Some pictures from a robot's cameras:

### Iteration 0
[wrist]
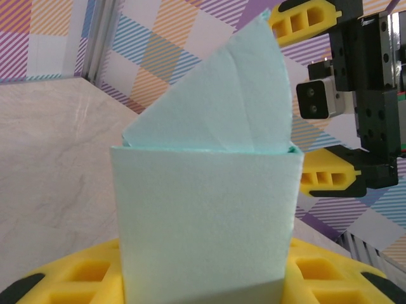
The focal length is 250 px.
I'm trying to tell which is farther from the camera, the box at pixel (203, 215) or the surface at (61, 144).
The farther one is the surface at (61, 144).
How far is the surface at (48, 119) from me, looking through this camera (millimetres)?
That's 415 millimetres.
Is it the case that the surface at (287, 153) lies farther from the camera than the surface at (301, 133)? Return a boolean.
False
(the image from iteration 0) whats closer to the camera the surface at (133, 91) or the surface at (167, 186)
Should be the surface at (167, 186).

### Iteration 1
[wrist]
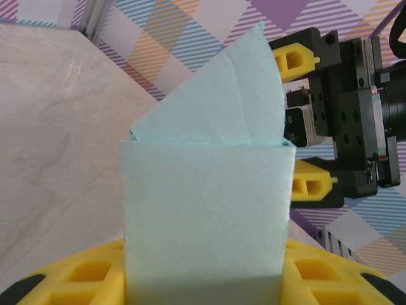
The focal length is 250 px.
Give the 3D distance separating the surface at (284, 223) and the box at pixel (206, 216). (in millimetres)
~19 millimetres
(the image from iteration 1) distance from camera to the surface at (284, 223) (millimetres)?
61 millimetres.
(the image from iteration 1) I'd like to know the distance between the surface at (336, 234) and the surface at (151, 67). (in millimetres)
They're about 584 millimetres apart.
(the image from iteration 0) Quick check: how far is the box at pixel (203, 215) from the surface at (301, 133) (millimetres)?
approx 519 millimetres
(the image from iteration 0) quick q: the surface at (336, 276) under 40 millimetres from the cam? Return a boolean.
False
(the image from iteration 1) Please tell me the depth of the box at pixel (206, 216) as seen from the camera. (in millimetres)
The depth is 59 millimetres.
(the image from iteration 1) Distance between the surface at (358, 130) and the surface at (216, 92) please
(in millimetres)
That's roughly 138 millimetres.
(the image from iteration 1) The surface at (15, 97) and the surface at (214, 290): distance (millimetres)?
Straight line: 370 millimetres.
